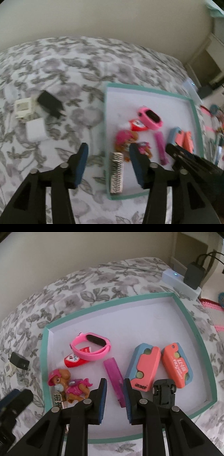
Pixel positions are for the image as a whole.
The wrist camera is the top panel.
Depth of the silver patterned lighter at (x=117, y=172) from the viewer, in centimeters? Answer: 16.6cm.
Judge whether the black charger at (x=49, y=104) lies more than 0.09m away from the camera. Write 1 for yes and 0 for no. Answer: 1
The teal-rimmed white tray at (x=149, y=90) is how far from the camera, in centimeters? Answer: 25.0cm.
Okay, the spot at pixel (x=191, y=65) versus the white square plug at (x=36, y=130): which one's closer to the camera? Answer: The white square plug at (x=36, y=130).
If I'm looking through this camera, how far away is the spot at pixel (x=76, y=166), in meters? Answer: 0.074m.
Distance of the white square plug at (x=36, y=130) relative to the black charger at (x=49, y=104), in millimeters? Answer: 55mm.
